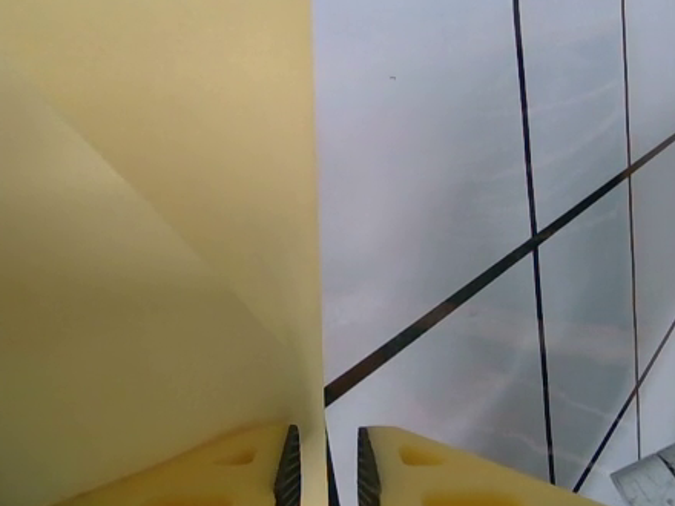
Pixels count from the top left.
Query: what is distance of the sheet at (x=62, y=244) to the camera
I need it in metres. Tell me briefly.
Result: Around 0.071 m.
Query: Check which of the surface at (x=480, y=8) and the surface at (x=370, y=388) is farther from the camera. Tell me briefly.
Result: The surface at (x=480, y=8) sits farther back.
Query: Please tell me the depth of the surface at (x=462, y=397) as seen from the camera. I need it in metres. Tell me briefly.
Result: Looks like 0.154 m.
Query: Please tell me whether the surface at (x=482, y=115) or the surface at (x=425, y=17) is farther from the camera. Tell me briefly.
Result: The surface at (x=482, y=115) is deeper.
Query: Tell me if the surface at (x=238, y=261) is nearer to the camera than 0.04 m. Answer yes or no.
Result: No
Query: Say the depth of the surface at (x=668, y=361). I need it in metres. Tell me briefly.
Result: 0.329 m.
